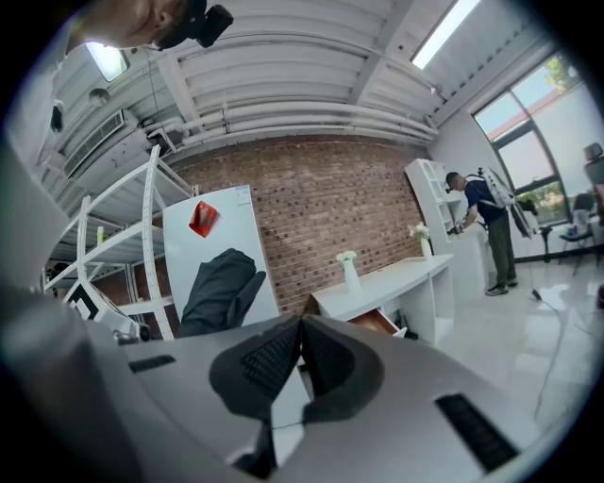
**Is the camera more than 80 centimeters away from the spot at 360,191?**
Yep.

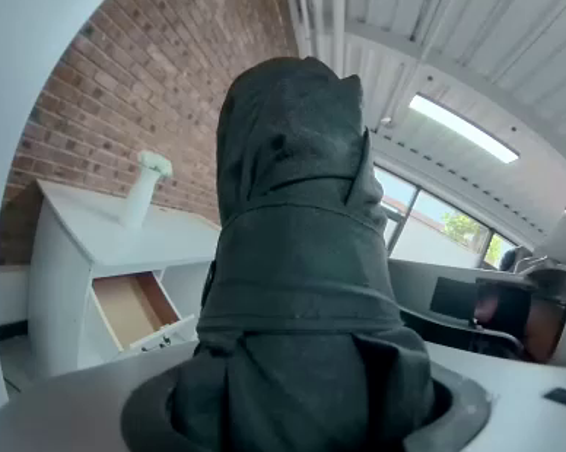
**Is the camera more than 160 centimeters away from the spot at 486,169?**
Yep.

